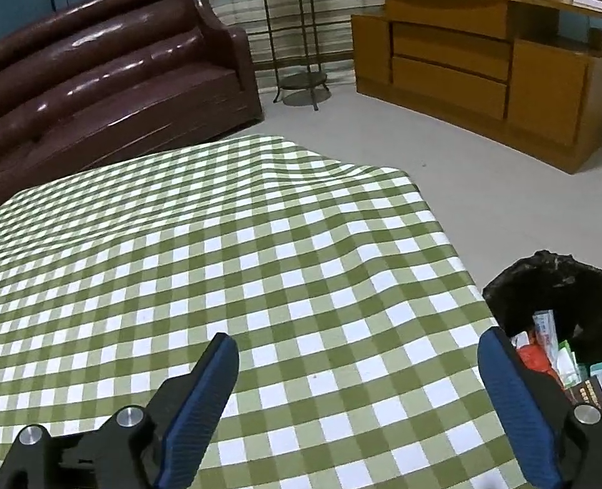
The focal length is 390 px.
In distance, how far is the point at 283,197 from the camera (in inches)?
13.51

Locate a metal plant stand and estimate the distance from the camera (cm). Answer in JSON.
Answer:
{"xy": [290, 25], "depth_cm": 199.1}

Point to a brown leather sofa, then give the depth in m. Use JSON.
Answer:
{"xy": [90, 69], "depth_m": 1.789}

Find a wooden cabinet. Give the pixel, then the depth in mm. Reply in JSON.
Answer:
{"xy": [489, 63], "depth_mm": 1308}

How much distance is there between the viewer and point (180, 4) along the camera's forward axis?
1.910m

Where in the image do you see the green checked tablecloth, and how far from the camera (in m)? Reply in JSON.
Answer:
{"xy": [226, 256], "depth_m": 0.295}

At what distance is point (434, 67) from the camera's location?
1.565 meters

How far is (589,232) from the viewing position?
1.005 m

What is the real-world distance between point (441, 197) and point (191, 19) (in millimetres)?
1831

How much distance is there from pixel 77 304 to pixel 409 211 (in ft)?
0.947

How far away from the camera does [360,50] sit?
6.294 ft

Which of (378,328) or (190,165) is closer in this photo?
(378,328)

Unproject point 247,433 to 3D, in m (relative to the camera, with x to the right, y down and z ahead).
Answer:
(-0.031, 0.099, 0.186)

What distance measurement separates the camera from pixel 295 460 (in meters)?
0.170

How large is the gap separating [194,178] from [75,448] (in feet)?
1.306

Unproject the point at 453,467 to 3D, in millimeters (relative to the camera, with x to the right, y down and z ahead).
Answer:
(68, 107, 149)

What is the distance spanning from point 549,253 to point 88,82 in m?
2.191

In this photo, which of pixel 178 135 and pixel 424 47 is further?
pixel 178 135

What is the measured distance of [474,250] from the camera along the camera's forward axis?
105.5cm

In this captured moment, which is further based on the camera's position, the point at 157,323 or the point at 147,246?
the point at 147,246

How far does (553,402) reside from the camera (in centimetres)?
7.1
